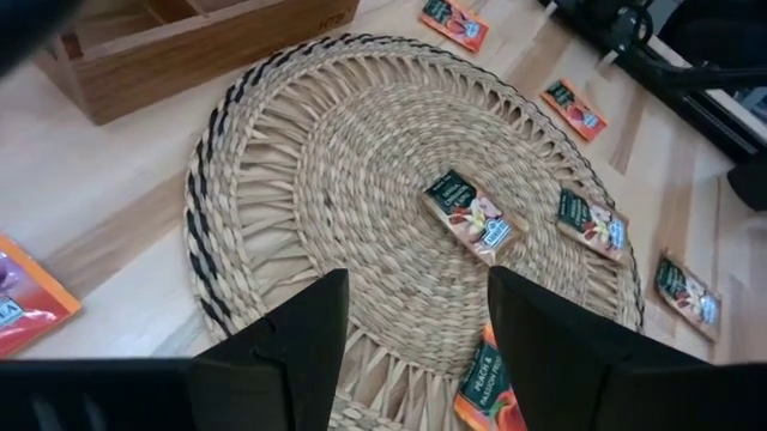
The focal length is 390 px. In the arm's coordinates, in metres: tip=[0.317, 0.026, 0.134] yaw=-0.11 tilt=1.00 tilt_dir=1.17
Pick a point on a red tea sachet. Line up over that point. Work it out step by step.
Red tea sachet: pixel (38, 304)
Going straight down, the gripper lands at: (305, 378)
Error right in the picture ≈ -0.130 m
Error up in the picture ≈ 0.022 m
Picture right, in the arm's axes = (cos(yaw), sin(yaw)) = (cos(-0.11), sin(-0.11)) = (0.994, -0.110)
Picture up, in the arm's axes = (-sin(yaw), cos(yaw)) = (0.110, 0.994)
Move = error right × picture right + error up × picture up = -0.130 × (0.994, -0.110) + 0.022 × (0.110, 0.994) = (-0.127, 0.036) m
New position = tip + move = (0.317, 0.026) + (-0.127, 0.036) = (0.190, 0.062) m
Length of the move = √((-0.127)² + 0.036²) = 0.132 m
Already lined up (within 0.02 m)? 0.132 ≥ 0.02, so no
